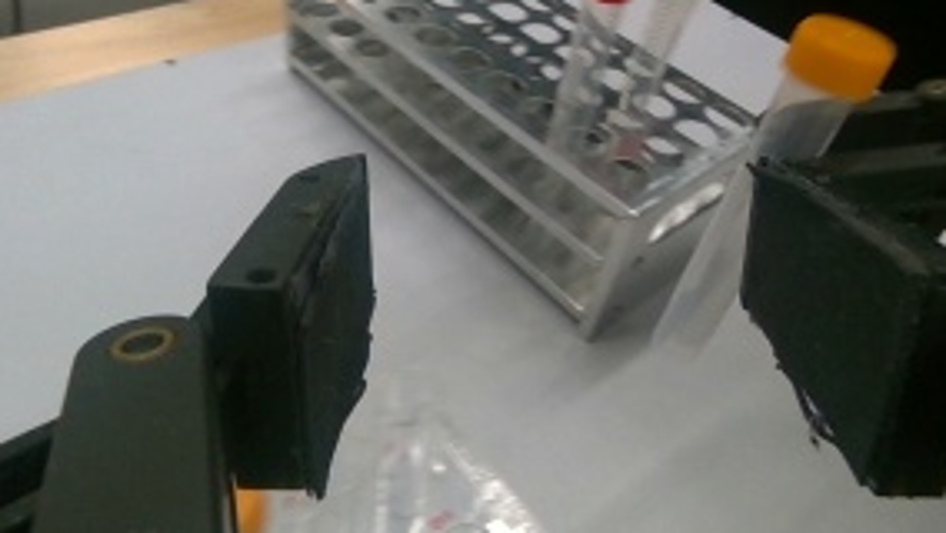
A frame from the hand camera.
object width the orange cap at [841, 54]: 21 mm
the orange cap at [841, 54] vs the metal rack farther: the metal rack
